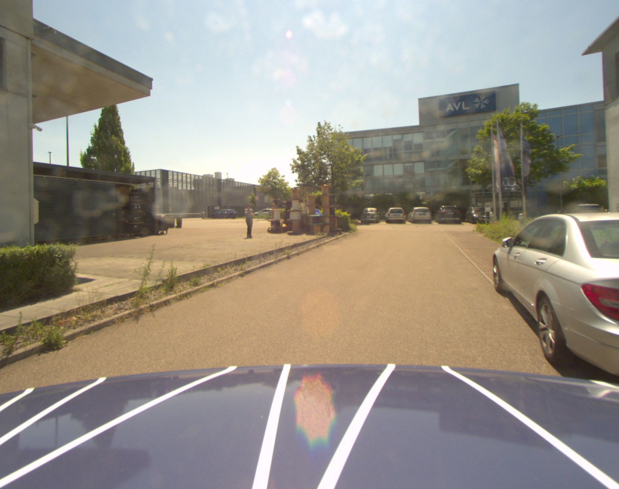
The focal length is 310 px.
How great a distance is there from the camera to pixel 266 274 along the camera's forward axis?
27.3 feet

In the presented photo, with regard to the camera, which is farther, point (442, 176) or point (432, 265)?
point (442, 176)

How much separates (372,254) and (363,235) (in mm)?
7361

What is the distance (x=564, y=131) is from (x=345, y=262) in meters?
36.2

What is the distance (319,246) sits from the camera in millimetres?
13620

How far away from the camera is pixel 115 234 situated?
1556 centimetres

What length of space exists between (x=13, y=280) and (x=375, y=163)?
37892 millimetres

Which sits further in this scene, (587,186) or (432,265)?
(587,186)

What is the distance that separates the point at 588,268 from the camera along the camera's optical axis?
2871 mm

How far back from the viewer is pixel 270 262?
31.4 ft

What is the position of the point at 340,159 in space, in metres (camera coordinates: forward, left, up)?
(28.42, -2.84, 8.02)

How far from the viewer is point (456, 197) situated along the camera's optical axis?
108 feet

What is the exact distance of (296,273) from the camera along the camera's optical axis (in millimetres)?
8500

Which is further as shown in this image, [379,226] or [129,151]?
[379,226]

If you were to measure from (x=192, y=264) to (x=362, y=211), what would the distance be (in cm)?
2870

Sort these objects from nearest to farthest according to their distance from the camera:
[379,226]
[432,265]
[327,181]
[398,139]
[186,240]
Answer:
[432,265] < [186,240] < [379,226] < [327,181] < [398,139]

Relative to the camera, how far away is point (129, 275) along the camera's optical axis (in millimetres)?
7385

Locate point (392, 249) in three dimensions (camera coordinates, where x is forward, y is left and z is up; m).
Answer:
(12.98, -3.37, -0.16)

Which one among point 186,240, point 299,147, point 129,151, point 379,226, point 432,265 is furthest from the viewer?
point 299,147

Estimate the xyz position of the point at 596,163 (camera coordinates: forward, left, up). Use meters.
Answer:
(32.31, -28.61, 8.25)

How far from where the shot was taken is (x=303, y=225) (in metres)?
21.3

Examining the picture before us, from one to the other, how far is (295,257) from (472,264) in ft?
18.0

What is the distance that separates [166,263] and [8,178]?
4.50 m
